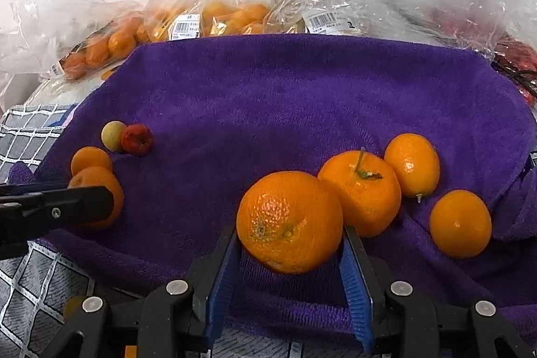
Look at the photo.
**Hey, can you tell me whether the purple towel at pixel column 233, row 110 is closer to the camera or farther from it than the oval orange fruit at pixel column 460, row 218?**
Farther

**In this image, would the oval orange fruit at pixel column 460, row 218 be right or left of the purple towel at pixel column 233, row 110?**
Right

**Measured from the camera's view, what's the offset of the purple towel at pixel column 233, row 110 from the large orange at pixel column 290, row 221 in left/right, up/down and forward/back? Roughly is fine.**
Left 2 inches, up 2 inches, forward 5 inches

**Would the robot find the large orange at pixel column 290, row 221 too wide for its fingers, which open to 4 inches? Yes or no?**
No

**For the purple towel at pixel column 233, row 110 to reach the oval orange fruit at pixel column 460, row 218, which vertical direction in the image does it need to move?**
Down

